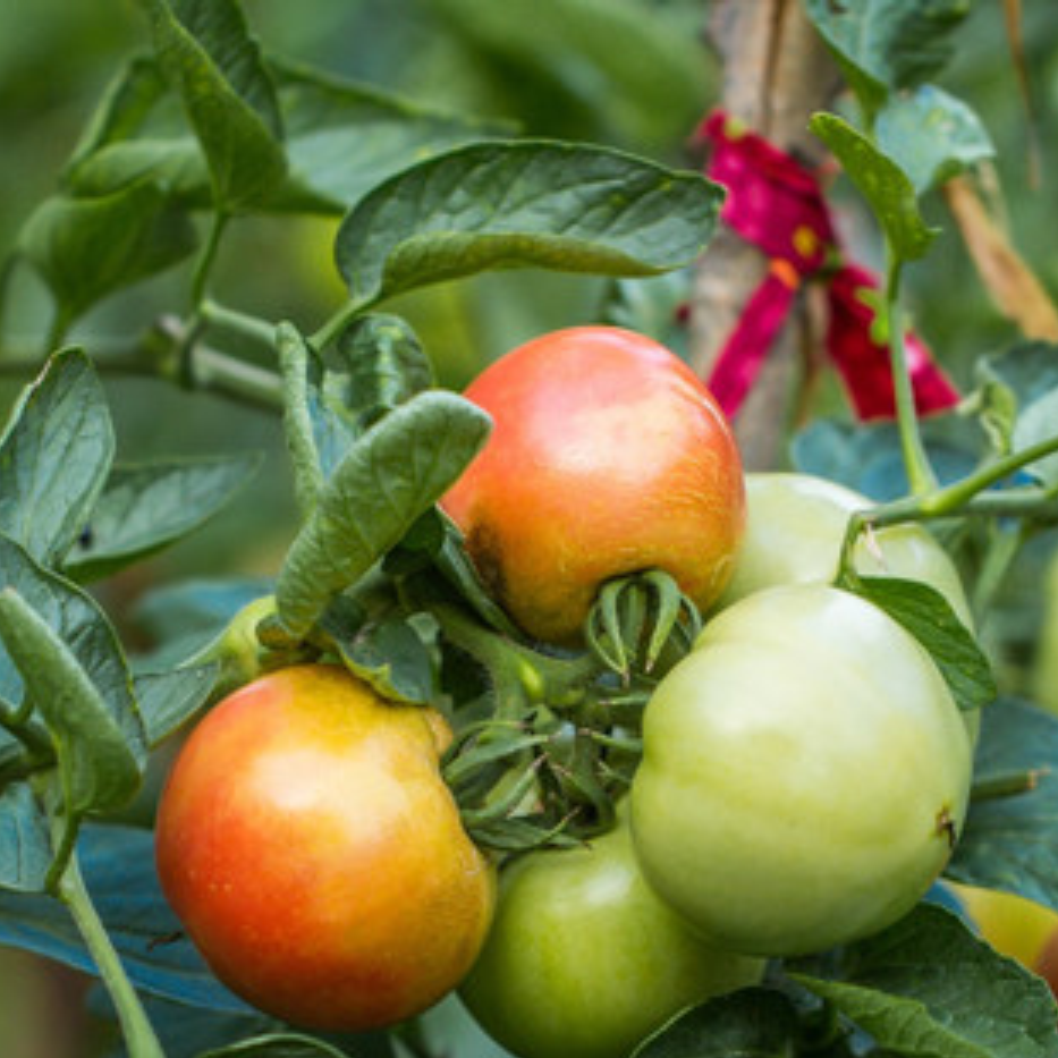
> For a two-finger grasp, how wide is the red-orange tomato seen at [321, 852], in cm? Return JSON.
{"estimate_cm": 6.7}
> What's the tomato seen at [797, 773]'s width, in cm? Return JSON.
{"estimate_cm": 6.7}
> Checking: how far is the red-orange tomato seen at [321, 852] from the green leaf seen at [522, 216], in cm? Return JSON.
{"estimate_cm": 15.3}
> Need the farther of the tomato seen at [797, 773] and the green leaf seen at [522, 216] from the camera. Return JSON.
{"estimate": "green leaf"}
> Length of the green leaf seen at [522, 216], in cm? Return JSON.
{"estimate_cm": 7.9}
> Tell me the distance between the camera and the red-orange tomato seen at [321, 852]. Measure in cm. Return JSON.
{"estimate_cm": 52.8}
